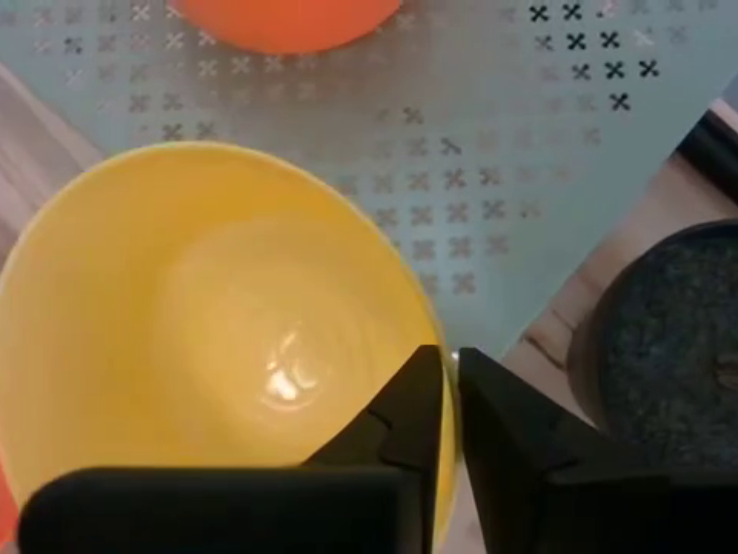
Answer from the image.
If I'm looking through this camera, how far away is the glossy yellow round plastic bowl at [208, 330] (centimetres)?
15 cm

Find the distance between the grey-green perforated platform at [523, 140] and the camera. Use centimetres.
16 cm

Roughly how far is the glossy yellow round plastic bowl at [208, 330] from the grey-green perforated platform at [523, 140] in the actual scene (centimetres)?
11 cm

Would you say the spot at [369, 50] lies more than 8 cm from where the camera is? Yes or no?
yes

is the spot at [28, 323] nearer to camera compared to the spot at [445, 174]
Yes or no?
yes

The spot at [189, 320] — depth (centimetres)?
15 cm

